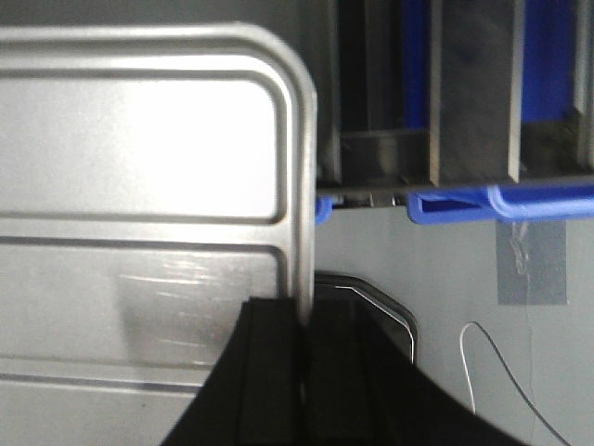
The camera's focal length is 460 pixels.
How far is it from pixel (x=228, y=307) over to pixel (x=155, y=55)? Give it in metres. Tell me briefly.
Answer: Straight line: 0.073 m.
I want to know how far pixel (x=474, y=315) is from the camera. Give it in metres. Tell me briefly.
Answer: Roughly 0.932 m from the viewpoint.
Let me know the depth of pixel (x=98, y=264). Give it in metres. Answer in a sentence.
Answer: The depth is 0.137 m.
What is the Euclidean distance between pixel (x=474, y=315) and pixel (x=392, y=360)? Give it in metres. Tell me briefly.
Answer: Roughly 0.929 m.
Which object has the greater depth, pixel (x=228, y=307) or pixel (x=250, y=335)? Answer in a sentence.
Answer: My answer is pixel (x=228, y=307).
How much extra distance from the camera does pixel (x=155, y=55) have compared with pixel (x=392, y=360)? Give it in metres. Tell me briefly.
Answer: Roughly 0.034 m farther from the camera.
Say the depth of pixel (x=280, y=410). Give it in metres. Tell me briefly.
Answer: Estimated at 0.078 m.
